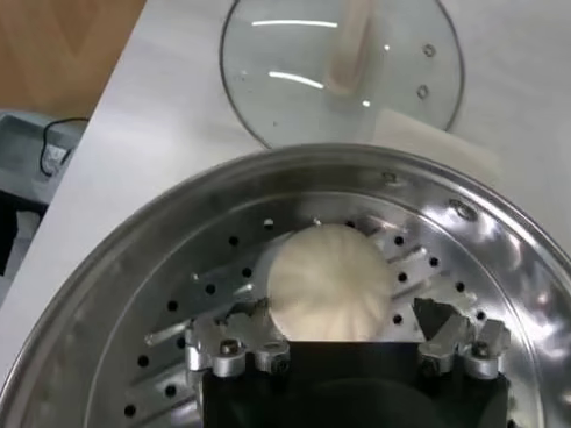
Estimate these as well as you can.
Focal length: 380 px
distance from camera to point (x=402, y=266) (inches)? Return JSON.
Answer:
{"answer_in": 9.7}
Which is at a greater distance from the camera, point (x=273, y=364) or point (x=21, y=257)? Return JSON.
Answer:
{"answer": "point (x=21, y=257)"}
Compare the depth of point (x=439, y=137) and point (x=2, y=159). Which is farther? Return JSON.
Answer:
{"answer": "point (x=2, y=159)"}
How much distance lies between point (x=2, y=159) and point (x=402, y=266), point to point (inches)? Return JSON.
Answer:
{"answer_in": 42.4}
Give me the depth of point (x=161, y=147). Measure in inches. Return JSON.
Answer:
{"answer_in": 16.6}
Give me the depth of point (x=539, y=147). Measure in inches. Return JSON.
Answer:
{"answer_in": 16.6}
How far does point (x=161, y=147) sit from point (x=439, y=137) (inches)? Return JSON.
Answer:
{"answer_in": 12.1}
